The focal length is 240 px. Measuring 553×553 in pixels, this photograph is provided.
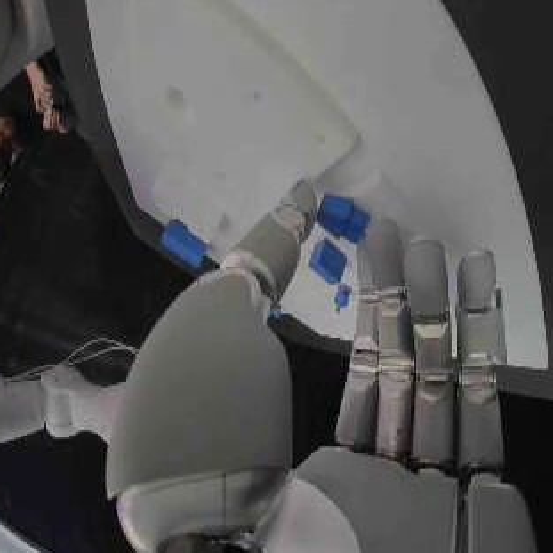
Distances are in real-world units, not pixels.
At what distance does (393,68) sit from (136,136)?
0.200 m

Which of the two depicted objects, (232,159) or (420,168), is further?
(232,159)

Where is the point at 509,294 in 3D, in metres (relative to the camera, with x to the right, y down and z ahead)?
(0.143, 0.004, 0.102)

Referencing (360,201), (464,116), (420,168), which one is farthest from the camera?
(360,201)

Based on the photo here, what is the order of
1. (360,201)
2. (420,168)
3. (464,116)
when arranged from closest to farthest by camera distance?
(464,116) → (420,168) → (360,201)

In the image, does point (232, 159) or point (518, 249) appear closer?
point (518, 249)

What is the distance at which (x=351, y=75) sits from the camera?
80mm

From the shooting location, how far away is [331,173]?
125 mm

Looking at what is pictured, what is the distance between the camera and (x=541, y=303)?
0.284 ft

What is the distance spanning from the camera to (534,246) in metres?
0.070

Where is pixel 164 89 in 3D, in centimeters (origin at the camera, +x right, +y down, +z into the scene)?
(-6.8, -8.6, 12.1)

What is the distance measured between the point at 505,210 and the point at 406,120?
0.190 feet

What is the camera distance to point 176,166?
0.190 m

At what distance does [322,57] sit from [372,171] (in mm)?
50

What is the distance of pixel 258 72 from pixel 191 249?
0.838 feet

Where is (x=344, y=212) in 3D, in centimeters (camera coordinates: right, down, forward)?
(3.4, -2.7, 12.1)

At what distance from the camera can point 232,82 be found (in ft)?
0.324

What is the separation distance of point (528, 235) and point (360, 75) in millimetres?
100

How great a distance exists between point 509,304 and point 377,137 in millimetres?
126

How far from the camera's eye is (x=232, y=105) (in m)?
0.110

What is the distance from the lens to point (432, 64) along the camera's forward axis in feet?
0.194

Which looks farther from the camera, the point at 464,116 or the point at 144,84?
the point at 144,84

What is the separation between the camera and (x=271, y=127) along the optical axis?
0.359 feet
